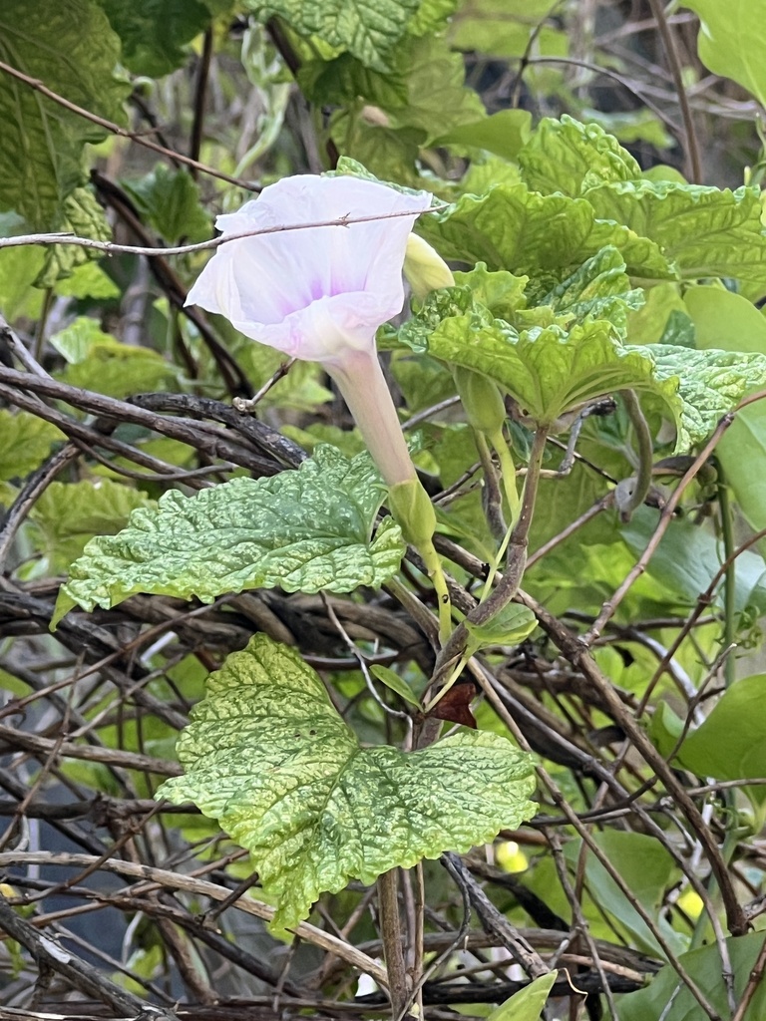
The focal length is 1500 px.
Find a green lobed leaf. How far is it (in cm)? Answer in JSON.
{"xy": [332, 782], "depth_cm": 31.4}
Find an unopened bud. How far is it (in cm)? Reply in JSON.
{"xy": [425, 267], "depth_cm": 32.4}
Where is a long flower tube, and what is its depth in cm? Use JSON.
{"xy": [333, 309], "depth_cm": 30.4}
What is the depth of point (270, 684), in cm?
34.0
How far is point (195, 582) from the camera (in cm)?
30.0
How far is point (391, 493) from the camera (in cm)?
32.7
